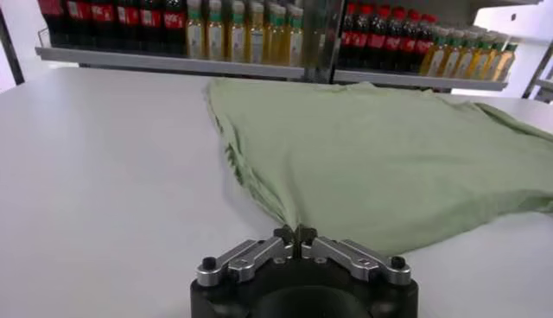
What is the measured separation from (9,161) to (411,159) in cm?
44.9

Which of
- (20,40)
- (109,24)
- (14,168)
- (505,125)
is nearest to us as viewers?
(14,168)

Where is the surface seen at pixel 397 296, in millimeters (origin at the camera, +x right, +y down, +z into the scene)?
(66, 72, 154)

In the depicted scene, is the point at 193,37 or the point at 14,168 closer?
the point at 14,168

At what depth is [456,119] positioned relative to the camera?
530 millimetres

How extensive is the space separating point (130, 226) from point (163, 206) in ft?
0.10

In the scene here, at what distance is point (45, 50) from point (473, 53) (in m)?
1.61

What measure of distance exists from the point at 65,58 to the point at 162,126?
0.82m

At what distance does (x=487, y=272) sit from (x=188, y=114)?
15.41 inches

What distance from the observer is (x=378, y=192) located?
30.5cm

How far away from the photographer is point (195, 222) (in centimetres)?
23.7

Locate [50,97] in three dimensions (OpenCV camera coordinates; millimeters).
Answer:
(-332, -97, 414)

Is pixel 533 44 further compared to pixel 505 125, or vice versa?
pixel 533 44

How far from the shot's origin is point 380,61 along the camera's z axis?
116.3cm

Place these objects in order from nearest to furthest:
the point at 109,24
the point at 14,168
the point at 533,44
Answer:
the point at 14,168
the point at 109,24
the point at 533,44

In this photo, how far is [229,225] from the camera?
0.24m

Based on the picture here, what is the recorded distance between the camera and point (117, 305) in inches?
6.70

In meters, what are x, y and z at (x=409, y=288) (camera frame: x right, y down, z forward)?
(0.076, 0.070, 0.160)

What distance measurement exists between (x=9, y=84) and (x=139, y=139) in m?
1.75

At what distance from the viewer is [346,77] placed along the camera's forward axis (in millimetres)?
1131

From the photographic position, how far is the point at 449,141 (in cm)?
43.6

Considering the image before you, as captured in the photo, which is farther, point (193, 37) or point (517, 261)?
point (193, 37)

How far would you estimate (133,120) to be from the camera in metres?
0.38
